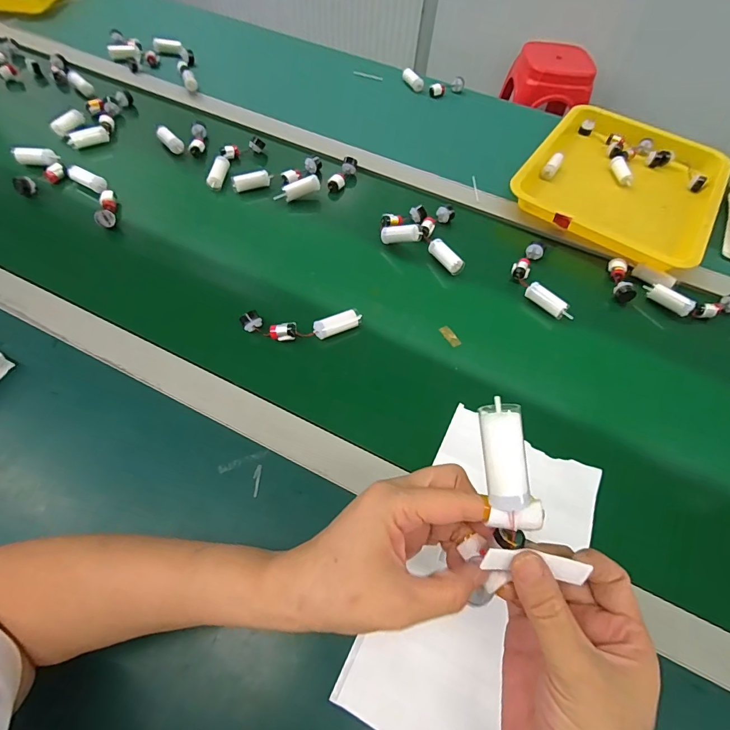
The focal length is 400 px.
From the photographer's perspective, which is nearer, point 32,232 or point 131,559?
point 131,559

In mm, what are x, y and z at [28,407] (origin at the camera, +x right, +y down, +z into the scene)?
(-332, 42, 399)

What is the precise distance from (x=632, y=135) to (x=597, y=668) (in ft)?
2.672

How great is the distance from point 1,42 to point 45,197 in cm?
45.8

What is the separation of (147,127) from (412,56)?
6.021 feet

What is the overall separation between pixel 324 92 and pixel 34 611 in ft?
2.866

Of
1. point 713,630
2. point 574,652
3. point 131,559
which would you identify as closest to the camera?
point 574,652

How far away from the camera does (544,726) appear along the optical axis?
0.635 feet

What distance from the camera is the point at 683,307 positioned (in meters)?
0.499

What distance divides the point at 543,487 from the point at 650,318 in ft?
1.002

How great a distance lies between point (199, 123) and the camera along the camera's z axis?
633 mm

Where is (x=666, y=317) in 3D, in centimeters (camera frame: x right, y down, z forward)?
(38.9, -6.1, 52.2)

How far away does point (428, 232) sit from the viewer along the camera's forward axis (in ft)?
1.796

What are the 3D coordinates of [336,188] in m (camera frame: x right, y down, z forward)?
(-0.042, -0.259, 0.595)

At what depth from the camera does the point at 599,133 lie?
708 millimetres

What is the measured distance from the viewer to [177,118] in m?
0.646

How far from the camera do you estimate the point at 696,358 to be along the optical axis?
1.659 feet

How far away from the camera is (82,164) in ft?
2.018

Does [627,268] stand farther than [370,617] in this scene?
Yes

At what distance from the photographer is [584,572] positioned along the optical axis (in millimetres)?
221

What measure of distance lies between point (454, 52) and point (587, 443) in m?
2.071

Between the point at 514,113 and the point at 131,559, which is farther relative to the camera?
the point at 514,113

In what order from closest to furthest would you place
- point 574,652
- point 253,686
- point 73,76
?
1. point 574,652
2. point 253,686
3. point 73,76
